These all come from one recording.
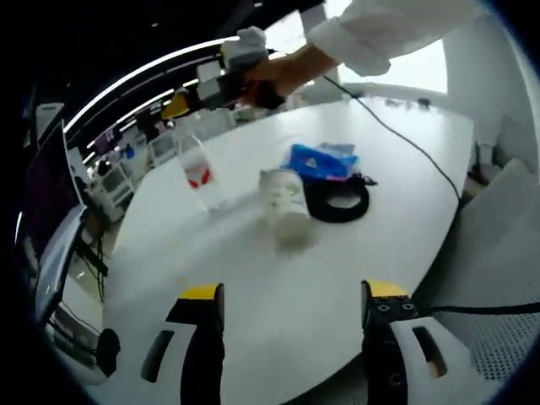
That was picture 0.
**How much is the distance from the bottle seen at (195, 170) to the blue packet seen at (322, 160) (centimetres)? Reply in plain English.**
Roughly 22.7 cm in a straight line.

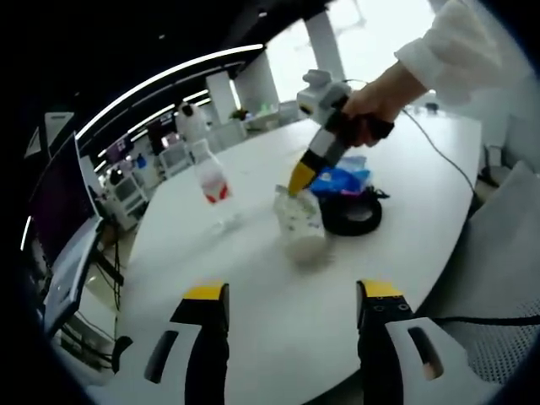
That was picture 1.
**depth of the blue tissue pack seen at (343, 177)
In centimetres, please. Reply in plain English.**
Around 32.2 cm.

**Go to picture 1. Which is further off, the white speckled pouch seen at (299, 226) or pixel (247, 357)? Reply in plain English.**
Looks like the white speckled pouch seen at (299, 226).

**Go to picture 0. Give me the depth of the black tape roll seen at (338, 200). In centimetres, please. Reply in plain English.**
28.7 cm from the camera.

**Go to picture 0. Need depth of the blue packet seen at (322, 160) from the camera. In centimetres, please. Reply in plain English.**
32.2 cm or so.

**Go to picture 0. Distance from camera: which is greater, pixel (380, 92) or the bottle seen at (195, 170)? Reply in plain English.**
Looks like pixel (380, 92).

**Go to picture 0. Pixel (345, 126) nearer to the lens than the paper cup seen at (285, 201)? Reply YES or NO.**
NO

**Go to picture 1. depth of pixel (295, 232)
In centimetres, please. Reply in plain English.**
I'd estimate 23.1 cm.

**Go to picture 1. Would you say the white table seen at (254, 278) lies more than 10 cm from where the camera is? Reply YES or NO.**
YES

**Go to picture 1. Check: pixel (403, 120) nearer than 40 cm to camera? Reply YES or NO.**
NO

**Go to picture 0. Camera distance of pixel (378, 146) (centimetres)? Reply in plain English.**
Its depth is about 43.9 cm.

